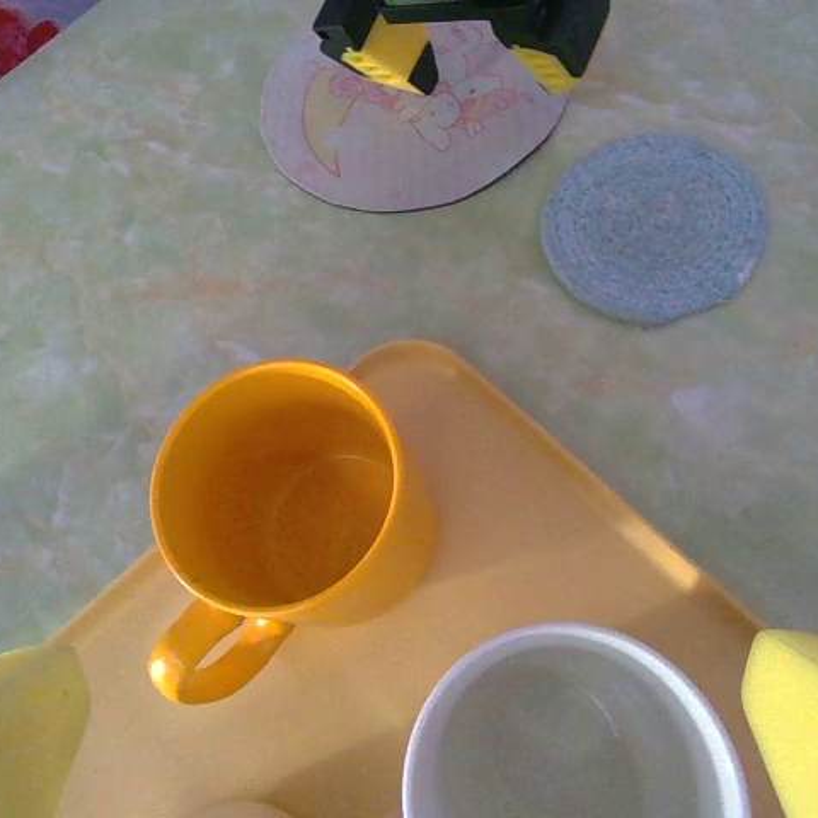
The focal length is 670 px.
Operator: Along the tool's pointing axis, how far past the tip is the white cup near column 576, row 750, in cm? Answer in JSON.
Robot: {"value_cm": 10}
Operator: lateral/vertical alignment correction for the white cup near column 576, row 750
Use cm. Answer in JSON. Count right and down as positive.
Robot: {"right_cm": 6, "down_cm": 14}
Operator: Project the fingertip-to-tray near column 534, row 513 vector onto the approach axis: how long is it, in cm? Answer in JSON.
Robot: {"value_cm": 17}
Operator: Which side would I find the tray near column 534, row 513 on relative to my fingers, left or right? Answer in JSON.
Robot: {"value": "right"}
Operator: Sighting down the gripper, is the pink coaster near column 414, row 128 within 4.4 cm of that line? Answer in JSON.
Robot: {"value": false}
